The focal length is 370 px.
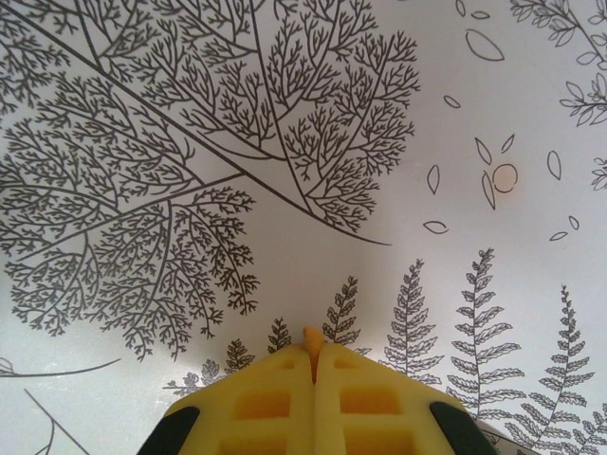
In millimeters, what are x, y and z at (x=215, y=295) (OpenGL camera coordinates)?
(-22, -16, -89)

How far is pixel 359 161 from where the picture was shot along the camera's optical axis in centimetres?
8.7

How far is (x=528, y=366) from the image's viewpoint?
0.359ft

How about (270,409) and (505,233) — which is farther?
(505,233)

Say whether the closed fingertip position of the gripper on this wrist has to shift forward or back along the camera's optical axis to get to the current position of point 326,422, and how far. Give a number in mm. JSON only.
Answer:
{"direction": "back", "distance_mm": 34}

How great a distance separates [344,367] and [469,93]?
0.069 metres

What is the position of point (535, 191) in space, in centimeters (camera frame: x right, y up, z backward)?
(6.0, 1.0, -9.6)

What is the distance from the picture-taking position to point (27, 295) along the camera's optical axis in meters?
0.082

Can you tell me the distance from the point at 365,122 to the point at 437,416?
61mm

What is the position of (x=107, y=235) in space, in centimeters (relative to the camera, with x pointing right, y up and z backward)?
(-4.4, -0.2, -8.2)

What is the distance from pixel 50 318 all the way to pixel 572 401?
0.150 meters

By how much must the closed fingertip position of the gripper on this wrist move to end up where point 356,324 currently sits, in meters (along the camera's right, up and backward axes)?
(0.011, 0.009, -0.003)

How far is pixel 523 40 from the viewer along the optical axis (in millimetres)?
86

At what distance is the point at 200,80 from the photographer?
77mm

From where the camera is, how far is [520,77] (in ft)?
0.289

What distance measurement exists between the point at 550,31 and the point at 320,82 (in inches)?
2.24

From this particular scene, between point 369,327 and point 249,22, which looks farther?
point 369,327

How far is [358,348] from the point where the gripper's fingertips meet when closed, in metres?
0.013

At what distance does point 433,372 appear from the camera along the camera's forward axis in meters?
0.105

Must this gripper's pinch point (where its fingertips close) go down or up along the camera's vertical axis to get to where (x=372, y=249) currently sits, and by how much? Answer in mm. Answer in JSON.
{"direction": "up", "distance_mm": 29}

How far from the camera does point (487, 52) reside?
3.36 inches

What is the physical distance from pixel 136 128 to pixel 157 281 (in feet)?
0.113

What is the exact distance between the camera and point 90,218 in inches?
3.17

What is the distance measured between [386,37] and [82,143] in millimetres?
69

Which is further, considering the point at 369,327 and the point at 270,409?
the point at 369,327
